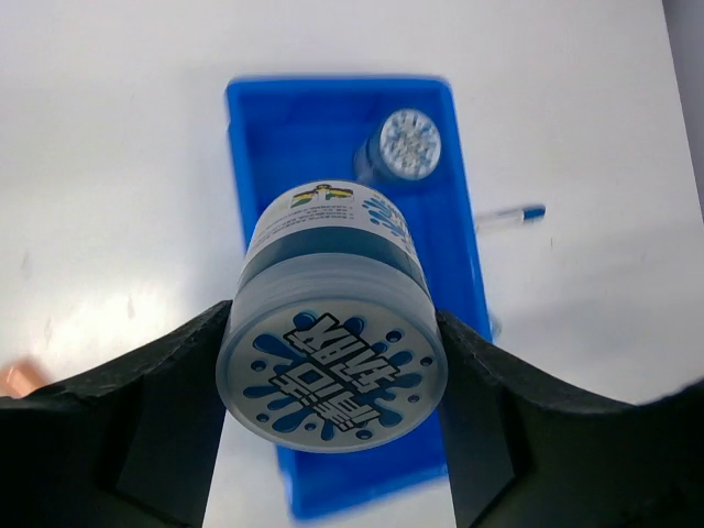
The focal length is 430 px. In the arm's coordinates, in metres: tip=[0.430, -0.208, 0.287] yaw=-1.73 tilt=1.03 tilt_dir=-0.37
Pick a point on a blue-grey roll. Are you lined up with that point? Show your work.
Blue-grey roll: at (330, 320)
Spot straight below the gripper: (334, 316)
Gap right in the image ≈ -0.013 m
Gap up in the image ≈ -0.001 m
Image right, in the arm's axes = (cos(yaw), sin(yaw)) = (cos(-1.73), sin(-1.73)) = (-0.159, -0.987)
Image up, in the arm's axes = (-sin(yaw), cos(yaw)) = (0.987, -0.159)
Move = gap right × image right + gap up × image up = -0.013 × (-0.159, -0.987) + (-0.001) × (0.987, -0.159) = (0.001, 0.013) m
New position = tip + move = (0.430, -0.208) + (0.001, 0.013) = (0.431, -0.195) m
Distance to move = √(0.001² + 0.013²) = 0.013 m
Lined up (within 0.02 m)? 0.013 < 0.02, so yes
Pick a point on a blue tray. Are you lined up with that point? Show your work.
Blue tray: at (276, 144)
Spot straight below the gripper: (334, 316)
Gap right in the image ≈ 0.016 m (measured in the arm's xy plane; from this camera angle, the point appears left of the landing spot)
Gap up in the image ≈ 0.165 m
Image right, in the arm's axes = (cos(yaw), sin(yaw)) = (cos(-1.73), sin(-1.73)) = (-0.159, -0.987)
Image up, in the arm's axes = (-sin(yaw), cos(yaw)) = (0.987, -0.159)
Move = gap right × image right + gap up × image up = 0.016 × (-0.159, -0.987) + 0.165 × (0.987, -0.159) = (0.160, -0.042) m
New position = tip + move = (0.430, -0.208) + (0.160, -0.042) = (0.590, -0.250) m
Distance to move = √(0.160² + (-0.042)²) = 0.165 m
Lined up (within 0.02 m)? 0.165 ≥ 0.02, so no
